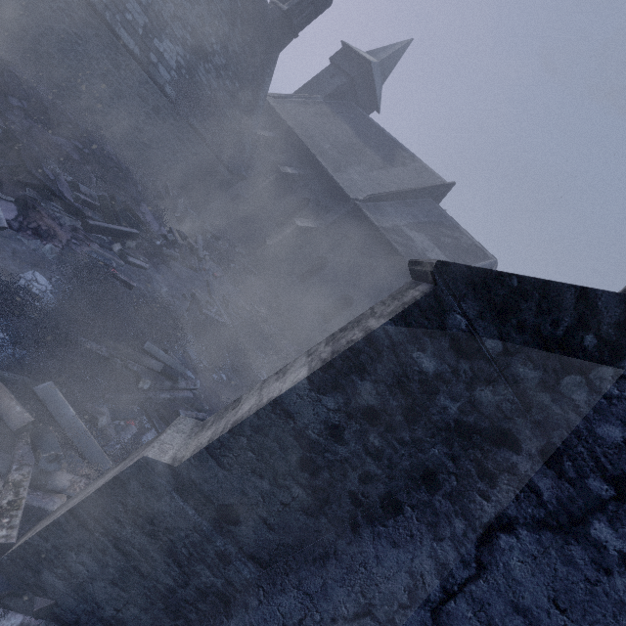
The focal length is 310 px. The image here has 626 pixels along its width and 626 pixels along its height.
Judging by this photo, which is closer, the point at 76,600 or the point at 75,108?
the point at 76,600

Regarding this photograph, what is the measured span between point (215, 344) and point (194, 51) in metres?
12.0

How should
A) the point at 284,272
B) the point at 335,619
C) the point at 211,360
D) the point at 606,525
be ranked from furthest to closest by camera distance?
the point at 284,272 → the point at 211,360 → the point at 335,619 → the point at 606,525

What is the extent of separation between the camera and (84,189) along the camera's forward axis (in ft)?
23.9

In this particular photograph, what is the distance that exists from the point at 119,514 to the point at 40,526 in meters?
0.88

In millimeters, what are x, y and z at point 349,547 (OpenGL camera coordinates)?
(280, -1788, -2389)

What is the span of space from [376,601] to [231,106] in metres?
17.5

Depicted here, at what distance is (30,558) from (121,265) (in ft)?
20.7

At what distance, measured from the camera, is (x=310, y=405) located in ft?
7.37

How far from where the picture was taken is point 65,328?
189 inches

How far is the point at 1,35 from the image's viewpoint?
8.34 meters

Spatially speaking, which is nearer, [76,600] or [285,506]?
[285,506]

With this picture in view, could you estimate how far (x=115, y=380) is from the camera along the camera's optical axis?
510 cm

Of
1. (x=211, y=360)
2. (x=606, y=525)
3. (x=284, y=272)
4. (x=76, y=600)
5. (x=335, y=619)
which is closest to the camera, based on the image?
(x=606, y=525)

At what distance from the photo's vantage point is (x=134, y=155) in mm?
12219

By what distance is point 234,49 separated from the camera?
14297mm

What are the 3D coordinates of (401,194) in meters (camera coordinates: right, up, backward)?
(5.25, 7.04, -18.55)

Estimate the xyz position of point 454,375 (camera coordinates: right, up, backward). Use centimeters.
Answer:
(99, -43, -219)

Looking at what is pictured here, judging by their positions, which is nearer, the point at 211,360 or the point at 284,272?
the point at 211,360

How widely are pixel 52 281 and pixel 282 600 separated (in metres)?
5.97

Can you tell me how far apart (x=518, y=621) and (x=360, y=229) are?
1654 cm

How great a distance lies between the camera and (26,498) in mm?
3057

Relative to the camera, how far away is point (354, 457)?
232cm
